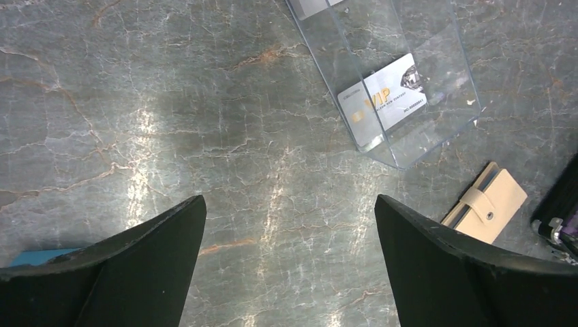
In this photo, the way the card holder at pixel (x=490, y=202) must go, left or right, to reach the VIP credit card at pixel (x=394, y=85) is left.
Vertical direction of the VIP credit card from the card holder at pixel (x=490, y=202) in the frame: up
